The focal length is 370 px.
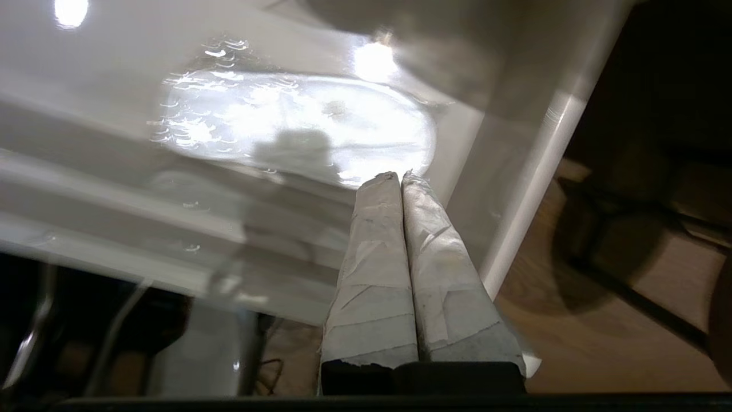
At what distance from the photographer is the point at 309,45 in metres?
0.384

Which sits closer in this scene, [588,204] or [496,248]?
[496,248]

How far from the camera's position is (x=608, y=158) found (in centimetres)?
87.6

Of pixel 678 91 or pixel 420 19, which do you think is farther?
pixel 678 91

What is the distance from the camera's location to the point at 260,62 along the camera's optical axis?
1.254 feet

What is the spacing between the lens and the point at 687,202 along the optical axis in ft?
3.002

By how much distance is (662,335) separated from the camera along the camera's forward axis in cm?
103.1

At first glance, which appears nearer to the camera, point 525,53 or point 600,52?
point 600,52

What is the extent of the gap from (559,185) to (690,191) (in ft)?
1.146

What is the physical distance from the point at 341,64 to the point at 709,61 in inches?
37.45

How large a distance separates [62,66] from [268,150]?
0.226 metres

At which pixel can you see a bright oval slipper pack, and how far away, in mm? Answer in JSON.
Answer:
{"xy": [298, 129], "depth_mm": 368}

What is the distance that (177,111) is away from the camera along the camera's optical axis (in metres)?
0.358

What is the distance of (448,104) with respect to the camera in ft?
1.351

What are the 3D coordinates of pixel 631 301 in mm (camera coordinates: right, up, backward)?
(540, -193, -743)

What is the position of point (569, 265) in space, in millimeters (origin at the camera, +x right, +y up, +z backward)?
(522, -151, -942)

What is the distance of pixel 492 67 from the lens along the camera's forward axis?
40.4cm

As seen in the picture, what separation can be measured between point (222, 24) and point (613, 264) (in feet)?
3.417
